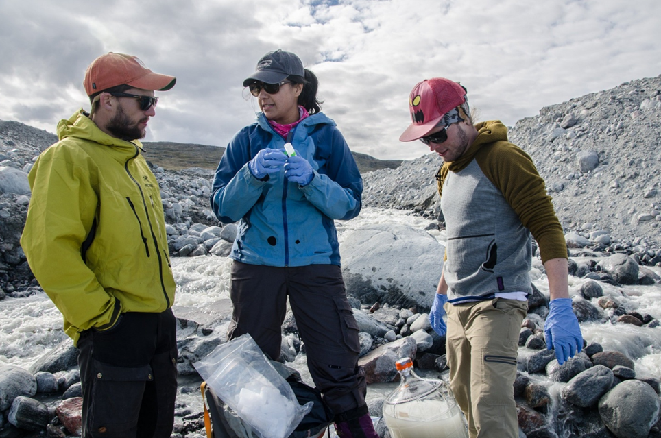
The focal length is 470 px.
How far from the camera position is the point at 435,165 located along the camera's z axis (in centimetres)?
2592

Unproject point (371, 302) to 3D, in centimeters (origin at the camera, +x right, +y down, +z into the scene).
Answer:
(58, 117, 663)

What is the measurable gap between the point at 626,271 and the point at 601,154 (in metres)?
8.29

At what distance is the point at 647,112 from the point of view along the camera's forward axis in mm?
15196

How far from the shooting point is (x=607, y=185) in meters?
13.3

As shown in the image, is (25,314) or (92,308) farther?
(25,314)

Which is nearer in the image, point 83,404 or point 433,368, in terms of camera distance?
point 83,404

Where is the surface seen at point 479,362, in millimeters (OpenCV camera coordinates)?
(729, 703, 2314)

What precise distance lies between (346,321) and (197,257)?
26.9 feet

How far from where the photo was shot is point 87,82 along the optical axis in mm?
2621

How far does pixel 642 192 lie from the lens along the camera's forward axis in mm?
12205

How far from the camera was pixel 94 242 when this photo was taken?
2.36 m

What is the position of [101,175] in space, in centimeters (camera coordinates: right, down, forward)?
(-115, -22, 238)

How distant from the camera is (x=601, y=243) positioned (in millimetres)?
10348

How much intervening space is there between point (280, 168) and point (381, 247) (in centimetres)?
479

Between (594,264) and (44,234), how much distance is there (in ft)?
28.0

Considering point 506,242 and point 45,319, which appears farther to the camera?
point 45,319

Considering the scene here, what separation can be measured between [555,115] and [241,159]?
63.0 ft

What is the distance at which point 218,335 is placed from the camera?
5.05m

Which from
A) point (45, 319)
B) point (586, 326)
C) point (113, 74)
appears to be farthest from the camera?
point (45, 319)

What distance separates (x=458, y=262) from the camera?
262 centimetres

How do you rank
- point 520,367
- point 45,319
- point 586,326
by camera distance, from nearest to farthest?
point 520,367 < point 586,326 < point 45,319

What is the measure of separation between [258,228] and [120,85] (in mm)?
1097
